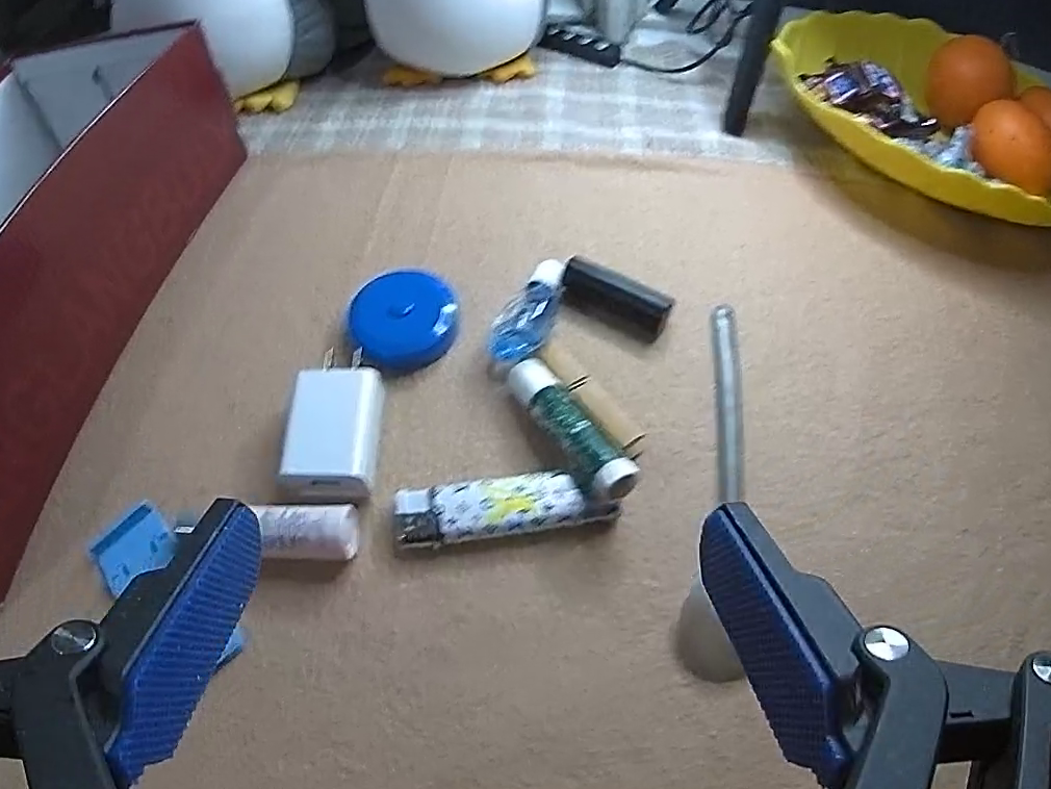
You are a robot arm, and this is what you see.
Placing a thin print of this photo face down on a lightbox and looking down through the paper, which side would the spoon near (727, 413) appear on: right or left? Return JSON.
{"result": "left"}
If one person said the green-wrapped spool near (569, 418) is left of the blue tape measure near (405, 320) and another said the blue tape measure near (405, 320) is left of the green-wrapped spool near (569, 418), which claim would be right, the first claim or the second claim? Return JSON.
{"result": "the second claim"}
Which side of the white charger near (332, 434), right or left from the camera's view, is nearer to the patterned lighter near (507, 509) for a hand to reach in? Return JSON.
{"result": "right"}
Seen from the camera, is the motion right or left when the hand shifts sideways from where the green-wrapped spool near (569, 418) is to where the white charger near (332, 434) is? Return JSON.
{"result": "left"}
Rotate the picture so its left edge becomes the top. Is the pink tube near (309, 533) now below or above the patterned lighter near (507, 509)? Return JSON.
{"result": "above"}
Between the claim that the blue tape measure near (405, 320) is further left than the spoon near (727, 413) and the claim that the spoon near (727, 413) is further left than the blue tape measure near (405, 320), which is correct, the second claim or the first claim? Return JSON.
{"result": "the first claim"}
